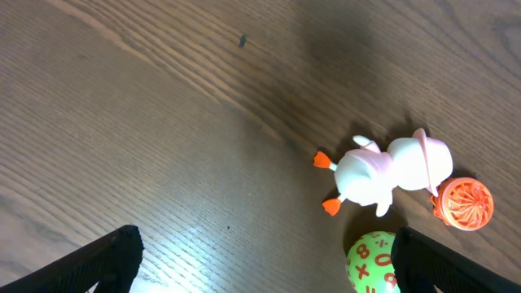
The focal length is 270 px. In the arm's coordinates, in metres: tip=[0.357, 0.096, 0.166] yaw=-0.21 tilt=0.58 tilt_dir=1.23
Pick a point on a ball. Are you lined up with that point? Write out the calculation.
Ball: pixel (369, 268)
Where the gripper would land: (245, 200)
Error right in the picture ≈ 0.102 m
Error up in the picture ≈ -0.052 m
Picture right, in the arm's axes = (cos(yaw), sin(yaw)) = (cos(-0.21), sin(-0.21)) = (0.978, -0.208)
Picture up, in the arm's axes = (-sin(yaw), cos(yaw)) = (0.208, 0.978)
Move = error right × picture right + error up × picture up = 0.102 × (0.978, -0.208) + (-0.052) × (0.208, 0.978) = (0.089, -0.072) m
New position = tip + move = (0.357, 0.096) + (0.089, -0.072) = (0.446, 0.024) m
Length of the move = √(0.089² + (-0.072)²) = 0.114 m
Lined up (within 0.02 m)? 0.114 ≥ 0.02, so no
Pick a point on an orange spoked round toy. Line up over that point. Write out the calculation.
Orange spoked round toy: pixel (464, 203)
Where the gripper would land: (245, 200)
Error right in the picture ≈ 0.214 m
Error up in the picture ≈ 0.000 m
Picture right, in the arm's axes = (cos(yaw), sin(yaw)) = (cos(-0.21), sin(-0.21)) = (0.978, -0.208)
Picture up, in the arm's axes = (-sin(yaw), cos(yaw)) = (0.208, 0.978)
Move = error right × picture right + error up × picture up = 0.214 × (0.978, -0.208) + 0.000 × (0.208, 0.978) = (0.209, -0.045) m
New position = tip + move = (0.357, 0.096) + (0.209, -0.045) = (0.566, 0.051) m
Length of the move = √(0.209² + (-0.045)²) = 0.214 m
Lined up to begin with (within 0.02 m)? 0.214 ≥ 0.02, so no
